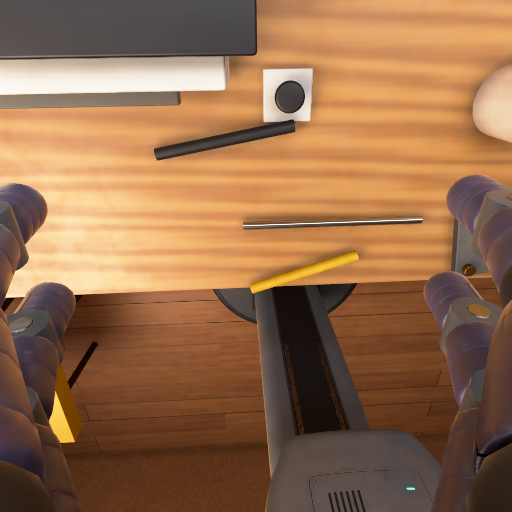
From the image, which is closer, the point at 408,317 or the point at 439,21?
the point at 439,21

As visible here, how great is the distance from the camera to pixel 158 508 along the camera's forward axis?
1.909 m

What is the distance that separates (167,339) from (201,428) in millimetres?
682

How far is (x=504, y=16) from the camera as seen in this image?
0.423 meters

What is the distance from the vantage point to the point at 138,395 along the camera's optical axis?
6.446 feet

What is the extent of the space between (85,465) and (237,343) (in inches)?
48.30

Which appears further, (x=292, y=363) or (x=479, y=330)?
(x=292, y=363)

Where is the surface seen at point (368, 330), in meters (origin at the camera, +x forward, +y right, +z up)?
(1.839, 0.569, -0.377)

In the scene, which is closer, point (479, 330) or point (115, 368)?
point (479, 330)

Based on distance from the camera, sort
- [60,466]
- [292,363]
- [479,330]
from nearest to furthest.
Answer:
[60,466]
[479,330]
[292,363]

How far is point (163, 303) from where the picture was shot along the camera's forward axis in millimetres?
1697

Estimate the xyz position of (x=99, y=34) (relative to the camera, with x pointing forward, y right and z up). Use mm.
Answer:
(211, -91, 128)

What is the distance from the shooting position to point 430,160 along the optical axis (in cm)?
49.8

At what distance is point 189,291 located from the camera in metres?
1.673

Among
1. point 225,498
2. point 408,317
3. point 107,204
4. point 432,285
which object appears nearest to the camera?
point 432,285

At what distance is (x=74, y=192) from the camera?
49.3cm

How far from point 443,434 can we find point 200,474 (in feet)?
4.920

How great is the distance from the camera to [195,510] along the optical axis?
189.8 cm

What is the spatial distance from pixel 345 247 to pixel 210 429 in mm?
1918

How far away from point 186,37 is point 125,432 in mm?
2317

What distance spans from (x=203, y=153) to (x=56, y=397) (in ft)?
3.956

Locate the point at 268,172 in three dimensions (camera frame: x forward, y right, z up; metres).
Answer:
(0.494, 0.017, 0.113)

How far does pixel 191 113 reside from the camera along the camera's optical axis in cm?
45.4
